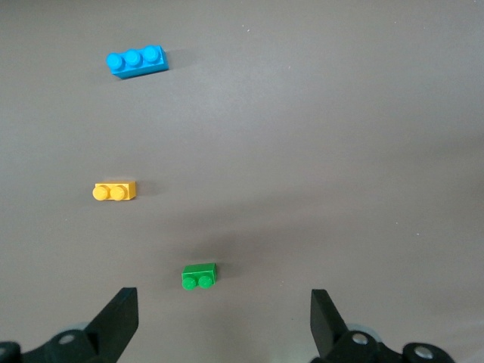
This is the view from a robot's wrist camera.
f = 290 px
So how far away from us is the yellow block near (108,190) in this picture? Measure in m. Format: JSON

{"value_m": 0.534}

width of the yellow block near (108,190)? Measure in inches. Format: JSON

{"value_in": 1.4}

